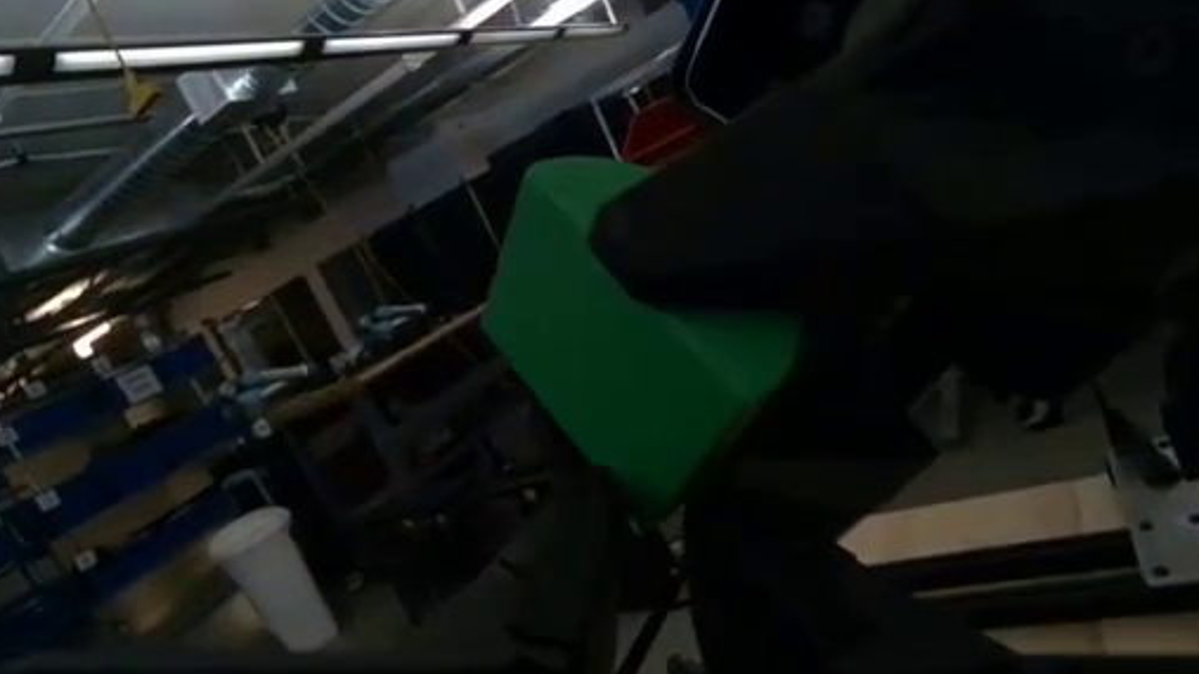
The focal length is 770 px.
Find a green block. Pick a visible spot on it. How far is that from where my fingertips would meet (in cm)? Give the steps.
Where the fingertips would meet: at (667, 503), depth ~ 11.0 cm
Green block: at (651, 381), depth ~ 8.9 cm
Forward = object depth - fingertip depth = 8.9 - 11.0 = -2.1 cm
Right of the fingertips ~ -0.4 cm
Down from the fingertips ~ -1.8 cm
Straight-line distance = sqrt(forward**2 + right**2 + down**2) = sqrt((-2.1)**2 + (-0.4)**2 + (-1.8)**2) = 2.8 cm
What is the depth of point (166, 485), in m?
3.893
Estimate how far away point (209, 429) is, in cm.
399.2
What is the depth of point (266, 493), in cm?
357.1
